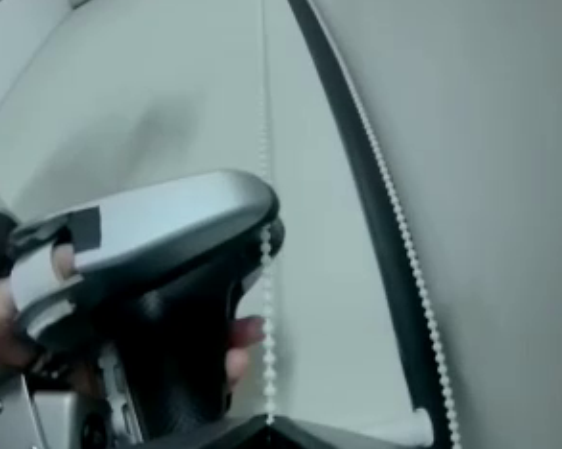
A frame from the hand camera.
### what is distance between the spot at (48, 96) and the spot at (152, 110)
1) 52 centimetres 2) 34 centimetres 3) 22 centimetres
2) 34 centimetres

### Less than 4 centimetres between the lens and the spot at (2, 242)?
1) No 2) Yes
1) No

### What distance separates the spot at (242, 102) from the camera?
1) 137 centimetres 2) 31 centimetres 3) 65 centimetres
2) 31 centimetres

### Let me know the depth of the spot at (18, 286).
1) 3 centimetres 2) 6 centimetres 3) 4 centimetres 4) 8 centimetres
4) 8 centimetres

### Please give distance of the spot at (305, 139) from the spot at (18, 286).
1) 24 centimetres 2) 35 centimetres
1) 24 centimetres

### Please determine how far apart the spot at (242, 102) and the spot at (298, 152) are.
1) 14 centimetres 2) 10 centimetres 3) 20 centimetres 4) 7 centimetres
2) 10 centimetres

